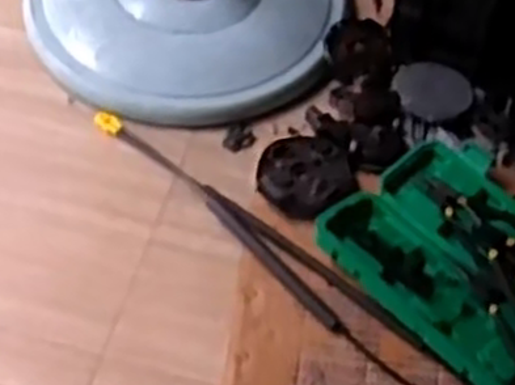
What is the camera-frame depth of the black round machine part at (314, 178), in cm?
108.2
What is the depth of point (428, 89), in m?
1.156
